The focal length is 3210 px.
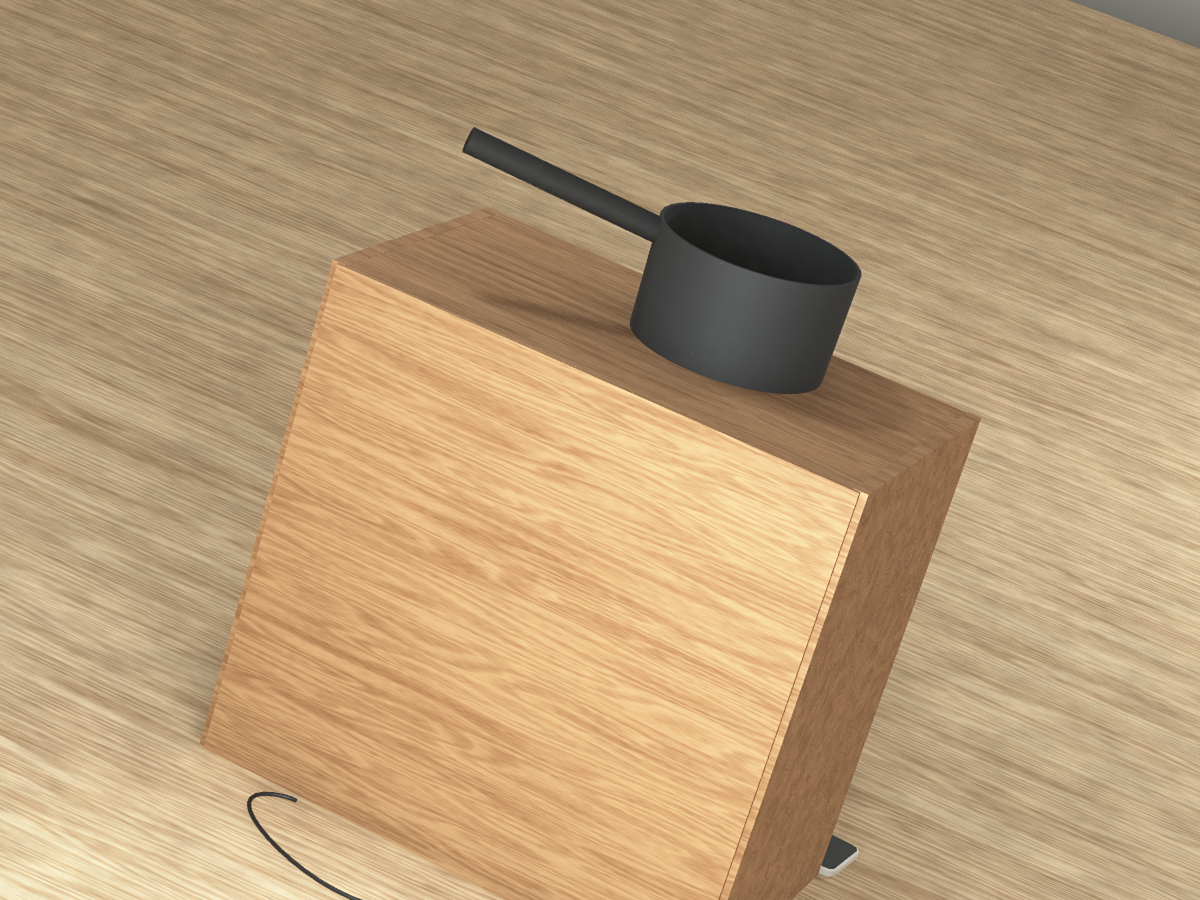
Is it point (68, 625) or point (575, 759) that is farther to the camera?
point (68, 625)

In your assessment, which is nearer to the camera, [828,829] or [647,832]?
[647,832]

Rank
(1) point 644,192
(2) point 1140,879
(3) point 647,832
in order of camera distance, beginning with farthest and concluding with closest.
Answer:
(1) point 644,192 → (2) point 1140,879 → (3) point 647,832

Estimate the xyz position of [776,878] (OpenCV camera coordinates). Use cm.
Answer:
(14.6, 35.4, 265.0)

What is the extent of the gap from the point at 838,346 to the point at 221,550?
53.45 inches

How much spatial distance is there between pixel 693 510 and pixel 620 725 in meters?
0.191

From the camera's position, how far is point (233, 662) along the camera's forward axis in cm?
265.6

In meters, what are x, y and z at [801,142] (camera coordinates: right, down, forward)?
(0.324, -0.495, 5.159)

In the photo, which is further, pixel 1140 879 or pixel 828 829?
pixel 1140 879

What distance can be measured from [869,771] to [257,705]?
0.659m

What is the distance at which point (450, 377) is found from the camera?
251.5cm

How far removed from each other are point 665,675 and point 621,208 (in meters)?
0.375

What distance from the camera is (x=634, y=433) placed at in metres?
2.460

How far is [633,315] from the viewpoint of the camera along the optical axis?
102.24 inches

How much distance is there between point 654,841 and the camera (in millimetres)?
2530

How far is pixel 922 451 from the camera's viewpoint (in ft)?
8.279

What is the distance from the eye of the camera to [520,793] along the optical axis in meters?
2.571

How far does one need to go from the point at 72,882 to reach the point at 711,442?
1.929ft

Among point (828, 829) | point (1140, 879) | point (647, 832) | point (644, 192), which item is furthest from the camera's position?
point (644, 192)

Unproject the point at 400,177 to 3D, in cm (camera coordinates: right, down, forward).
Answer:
(-27.1, -36.9, 434.8)

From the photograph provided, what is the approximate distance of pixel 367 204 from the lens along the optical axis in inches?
165.15

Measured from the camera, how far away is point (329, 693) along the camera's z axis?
8.610 feet

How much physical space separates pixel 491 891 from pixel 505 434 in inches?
15.07
